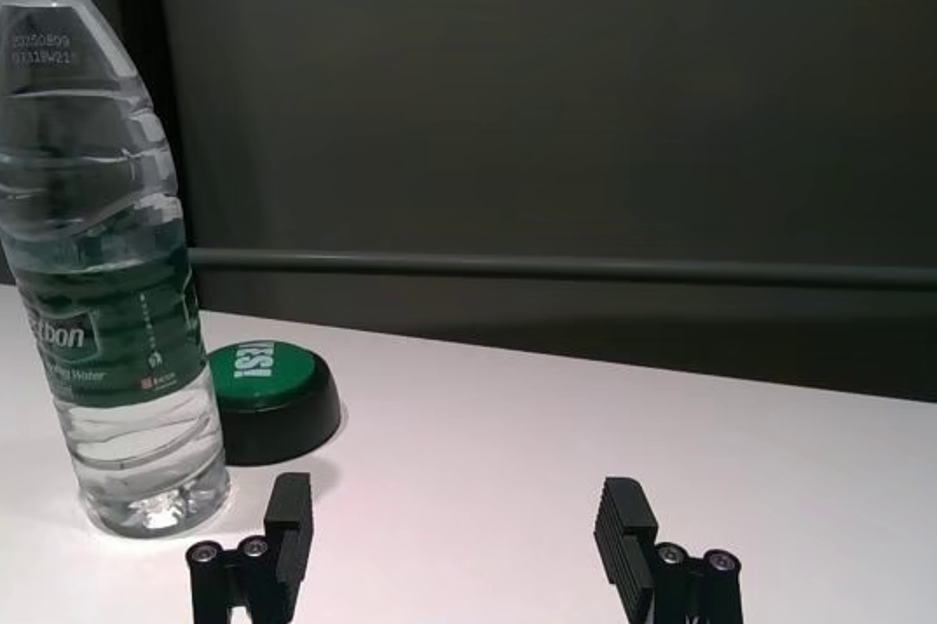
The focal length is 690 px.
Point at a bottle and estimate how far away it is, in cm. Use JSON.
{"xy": [70, 140], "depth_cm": 21.6}
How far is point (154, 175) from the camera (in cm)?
23.6
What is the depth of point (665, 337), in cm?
92.6
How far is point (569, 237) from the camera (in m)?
0.874
